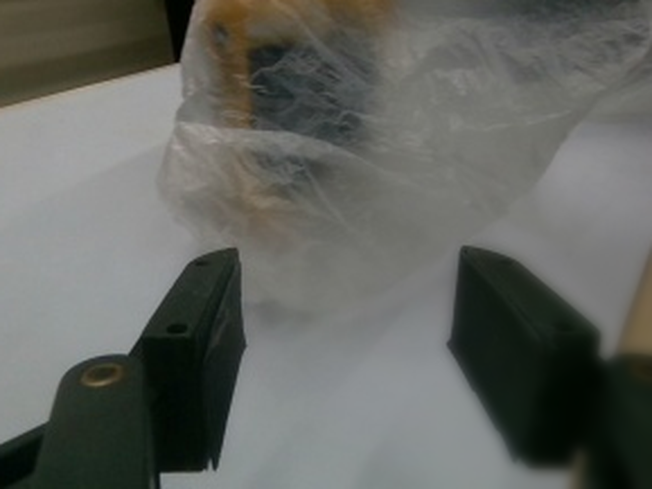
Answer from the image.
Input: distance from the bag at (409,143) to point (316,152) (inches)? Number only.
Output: 1.7
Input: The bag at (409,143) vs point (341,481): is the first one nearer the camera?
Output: no
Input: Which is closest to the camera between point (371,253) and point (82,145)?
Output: point (371,253)
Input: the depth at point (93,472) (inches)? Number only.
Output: 2.0
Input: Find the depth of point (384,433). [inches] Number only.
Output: 7.3
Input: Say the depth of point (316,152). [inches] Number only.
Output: 7.5
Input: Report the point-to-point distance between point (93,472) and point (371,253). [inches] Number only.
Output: 6.6
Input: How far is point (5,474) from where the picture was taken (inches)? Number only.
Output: 2.4
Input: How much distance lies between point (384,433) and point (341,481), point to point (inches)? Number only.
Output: 1.0
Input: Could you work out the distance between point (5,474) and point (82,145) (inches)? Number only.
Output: 14.5
